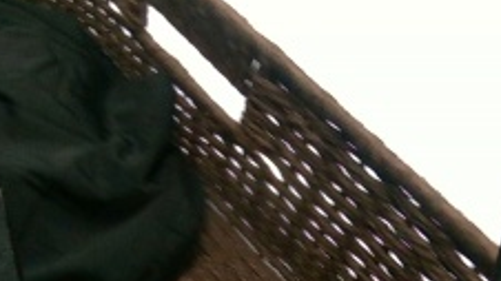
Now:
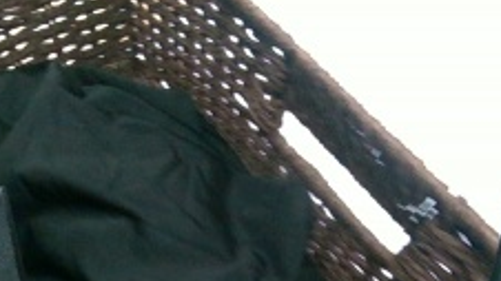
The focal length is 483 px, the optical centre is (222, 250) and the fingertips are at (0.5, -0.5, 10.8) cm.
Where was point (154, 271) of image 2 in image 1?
[22, 143]
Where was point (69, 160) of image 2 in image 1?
out of view
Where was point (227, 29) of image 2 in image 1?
out of view
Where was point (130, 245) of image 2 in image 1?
[2, 123]
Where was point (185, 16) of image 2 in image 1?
out of view
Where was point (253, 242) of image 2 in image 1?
[123, 130]
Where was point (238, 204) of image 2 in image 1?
[113, 104]
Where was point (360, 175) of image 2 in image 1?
[201, 45]
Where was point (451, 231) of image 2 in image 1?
[270, 77]
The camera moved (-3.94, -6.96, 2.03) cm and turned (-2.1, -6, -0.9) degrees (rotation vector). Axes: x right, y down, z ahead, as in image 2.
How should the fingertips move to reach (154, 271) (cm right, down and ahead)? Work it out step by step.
Match in image 1: (22, 143)
Lens distortion: small
Without the rotation = (22, 143) rotated by (2.1, 6, 0.9) degrees = (79, 126)
Shift in y = 126 - 271 = -145 px
Pixels from centre = 126 - 250 = -124 px
Depth = (focal length * move down - pixels from centre * move ahead) / shift = (483 * (-6.96) - (-124) * 2.03) / (-145) = (-3361.68 - (-251.72)) / (-145) = -3109.96 / (-145) = 21.4 cm
Right of the camera = (x - centre x) * depth / focal length = (154 - 222) * 21.4 / 483 = -3.0 cm
Down from the camera = (y - centre y) * depth / focal length = (271 - 250) * 21.4 / 483 = 0.9 cm
From the fingertips = (right, down, depth) - fingertips = (-3.0, 0.9, 21.4) - (0.5, -0.5, 10.8) = (-3.5, 1.4, 10.6) cm
Between the fingers? no
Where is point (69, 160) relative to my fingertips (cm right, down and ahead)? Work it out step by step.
Match in image 1: out of view, so can't triangulate
Depth by eye ≈ 23.4 cm
Right of the camera = (x - centre x) * depth / focal length = (69 - 222) * 23.4 / 483 = -7.4 cm
Down from the camera = (y - centre y) * depth / focal length = (160 - 250) * 23.4 / 483 = -4.4 cm
From the fingertips = (right, down, depth) - fingertips = (-7.4, -4.4, 23.4) - (0.5, -0.5, 10.8) = (-7.9, -3.9, 12.6) cm
Between the fingers? no
